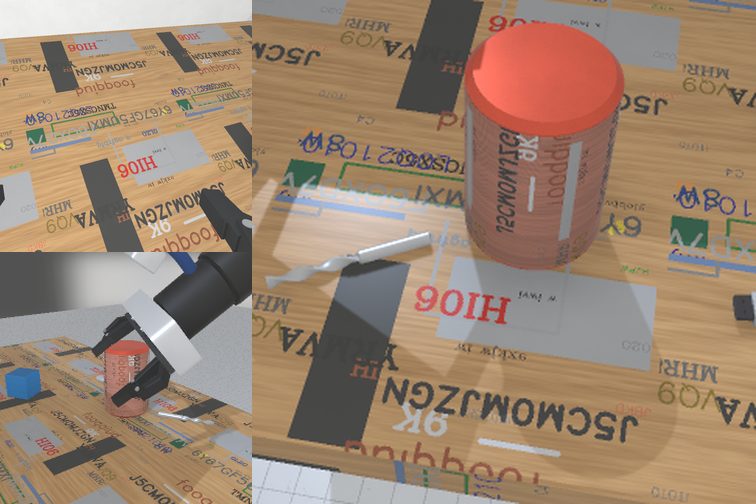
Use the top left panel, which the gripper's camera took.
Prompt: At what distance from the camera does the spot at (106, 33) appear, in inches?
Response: 15.4 in.

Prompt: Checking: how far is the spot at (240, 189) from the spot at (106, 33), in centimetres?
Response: 31.5 cm.

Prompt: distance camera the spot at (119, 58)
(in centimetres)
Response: 36.2 cm.

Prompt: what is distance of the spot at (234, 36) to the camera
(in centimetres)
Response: 49.0 cm.

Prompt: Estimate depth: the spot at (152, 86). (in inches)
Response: 13.6 in.

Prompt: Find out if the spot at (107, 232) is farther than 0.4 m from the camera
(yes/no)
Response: No.

